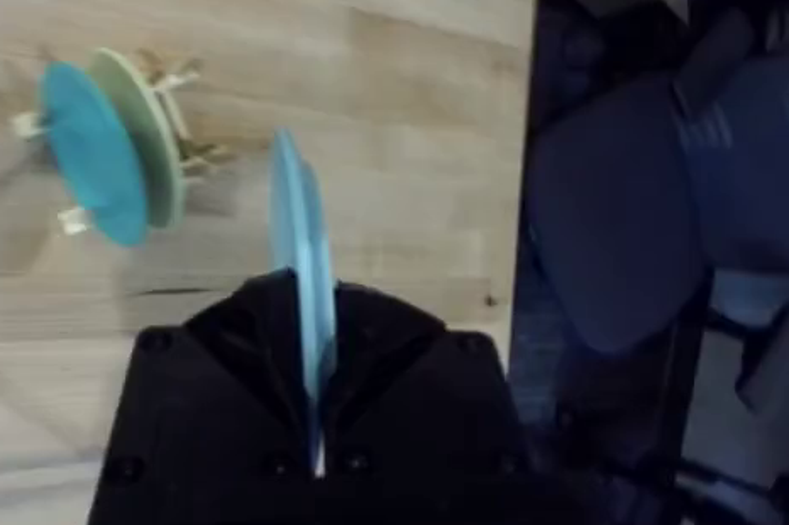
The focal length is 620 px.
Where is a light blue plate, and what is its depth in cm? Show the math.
Pixel: (88, 139)
Opposite edges: (55, 63), (135, 244)
Size in the image = √((135 - 55)² + (244 - 63)²) = 198 px
Real size ≈ 11.0 cm
Distance = focal length · real size / size in the image = 620 · 11.0 / 198 = 34.4 cm
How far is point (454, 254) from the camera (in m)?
0.577
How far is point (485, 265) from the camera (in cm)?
59.4
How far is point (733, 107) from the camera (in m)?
1.166
